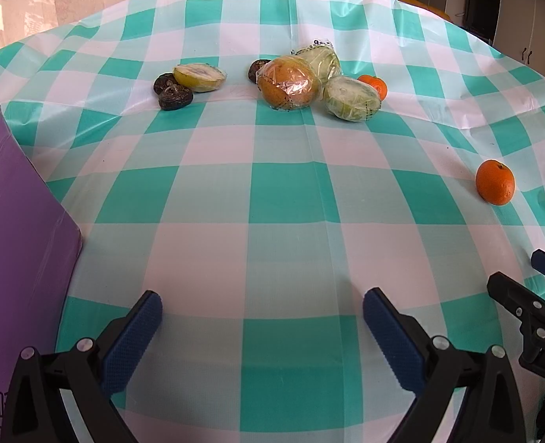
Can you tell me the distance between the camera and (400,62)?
0.275 meters

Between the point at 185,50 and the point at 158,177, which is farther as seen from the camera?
the point at 185,50

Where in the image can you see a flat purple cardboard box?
(0, 250)

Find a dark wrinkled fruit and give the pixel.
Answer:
(255,67)

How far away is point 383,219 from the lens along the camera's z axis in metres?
0.149

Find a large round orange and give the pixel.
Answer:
(495, 182)

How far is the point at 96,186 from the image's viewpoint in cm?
16.4

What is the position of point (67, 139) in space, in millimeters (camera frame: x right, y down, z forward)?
(-249, -102, 204)

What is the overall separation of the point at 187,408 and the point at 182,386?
1.1 centimetres

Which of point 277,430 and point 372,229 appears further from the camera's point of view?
point 372,229

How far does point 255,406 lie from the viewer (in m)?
0.084

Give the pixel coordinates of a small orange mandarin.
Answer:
(374, 85)

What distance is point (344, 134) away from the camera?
0.684 ft

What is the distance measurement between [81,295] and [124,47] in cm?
36.4

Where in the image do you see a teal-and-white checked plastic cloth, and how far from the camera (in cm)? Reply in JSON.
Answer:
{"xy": [284, 202], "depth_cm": 15.5}

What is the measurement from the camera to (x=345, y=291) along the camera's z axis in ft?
0.391

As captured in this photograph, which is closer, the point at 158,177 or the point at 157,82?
the point at 158,177

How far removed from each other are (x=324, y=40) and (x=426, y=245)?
313mm

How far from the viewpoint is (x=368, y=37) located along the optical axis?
0.875ft

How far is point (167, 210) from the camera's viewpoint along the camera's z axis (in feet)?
0.490

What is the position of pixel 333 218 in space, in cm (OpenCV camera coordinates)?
(3.8, -0.2, 14.8)

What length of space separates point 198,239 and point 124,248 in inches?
1.96
